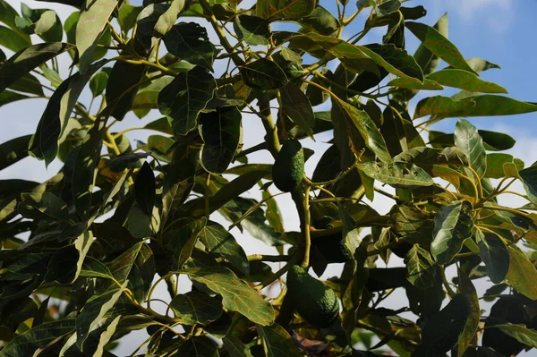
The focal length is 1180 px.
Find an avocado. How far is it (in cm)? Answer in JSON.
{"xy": [311, 298], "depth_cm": 168.3}
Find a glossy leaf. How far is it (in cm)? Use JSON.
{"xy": [234, 293], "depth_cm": 162.9}
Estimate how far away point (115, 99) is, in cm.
180.7
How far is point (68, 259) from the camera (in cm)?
173.4
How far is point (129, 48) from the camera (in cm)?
174.9
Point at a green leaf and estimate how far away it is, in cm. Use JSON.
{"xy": [364, 56], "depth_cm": 172.0}
